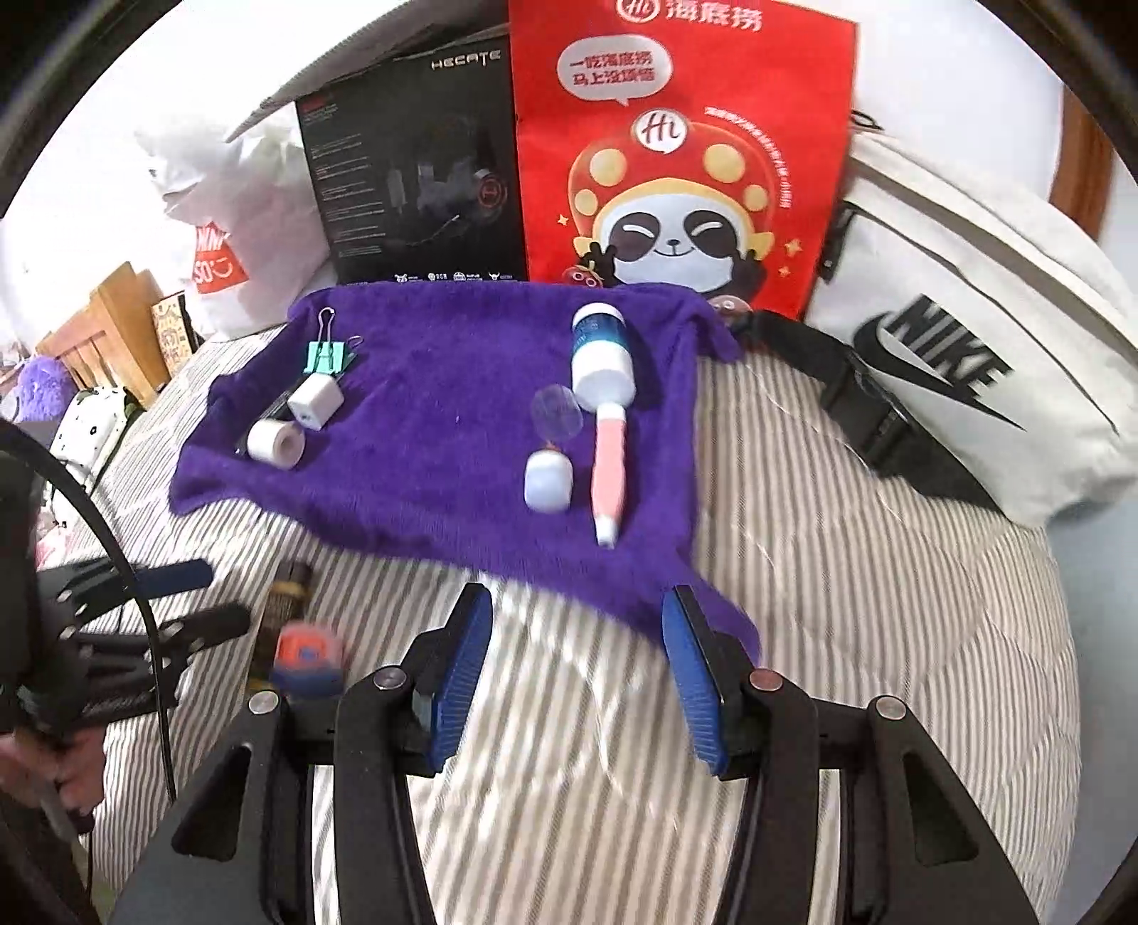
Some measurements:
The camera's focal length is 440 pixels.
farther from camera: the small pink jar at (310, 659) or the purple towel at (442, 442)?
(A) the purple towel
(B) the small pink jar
(A)
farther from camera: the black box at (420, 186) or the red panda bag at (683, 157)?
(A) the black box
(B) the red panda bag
(A)
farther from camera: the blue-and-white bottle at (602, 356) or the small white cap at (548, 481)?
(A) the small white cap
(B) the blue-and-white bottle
(B)
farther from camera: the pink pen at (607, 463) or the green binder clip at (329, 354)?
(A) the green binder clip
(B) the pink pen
(A)
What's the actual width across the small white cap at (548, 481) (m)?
0.023 m
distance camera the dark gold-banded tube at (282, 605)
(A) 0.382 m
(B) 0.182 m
(B)
